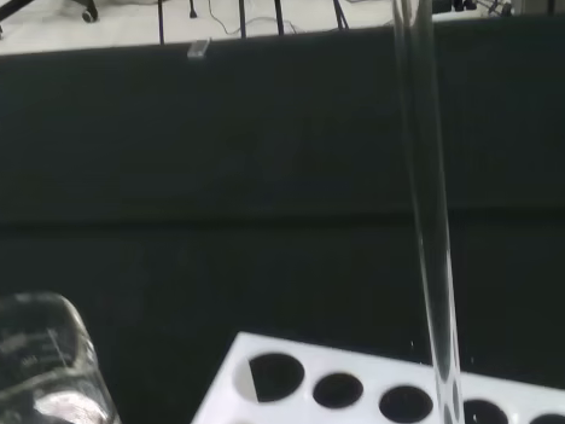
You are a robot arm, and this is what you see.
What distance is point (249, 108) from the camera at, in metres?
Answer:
0.689 meters.
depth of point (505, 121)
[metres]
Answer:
0.613 meters.
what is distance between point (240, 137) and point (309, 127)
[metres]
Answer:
0.061 meters.
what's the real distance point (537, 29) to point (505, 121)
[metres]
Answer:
0.178 meters.
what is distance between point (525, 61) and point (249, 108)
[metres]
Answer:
0.258 meters.
